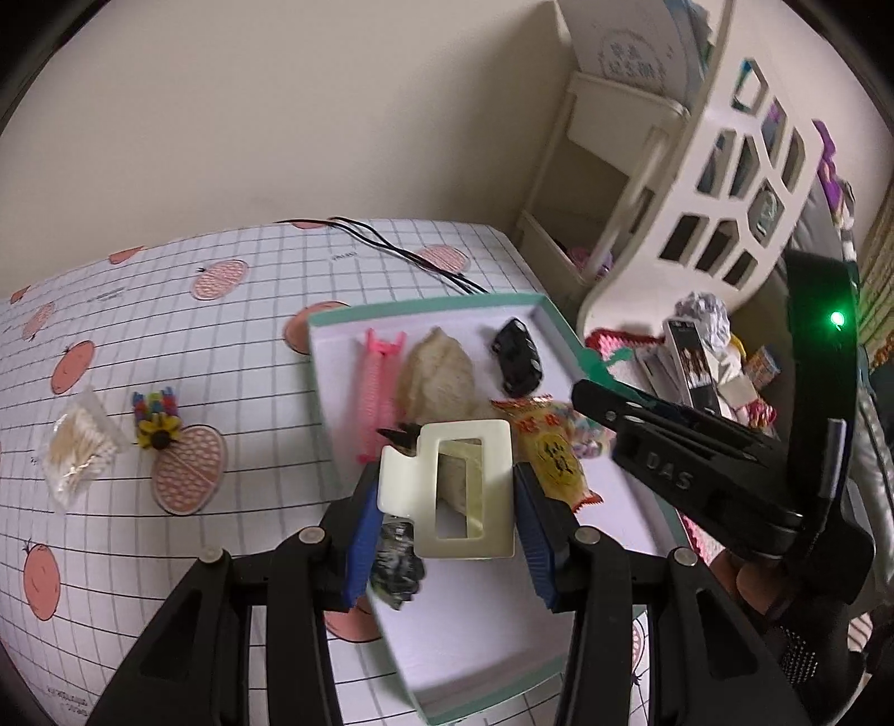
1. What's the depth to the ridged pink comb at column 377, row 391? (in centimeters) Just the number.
23.2
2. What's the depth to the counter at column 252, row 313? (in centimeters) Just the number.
28.1
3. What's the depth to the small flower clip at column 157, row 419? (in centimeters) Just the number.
16.7
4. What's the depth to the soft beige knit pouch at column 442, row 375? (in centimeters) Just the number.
19.7
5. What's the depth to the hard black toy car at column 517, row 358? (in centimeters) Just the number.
27.9
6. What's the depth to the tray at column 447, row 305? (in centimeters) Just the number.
30.3
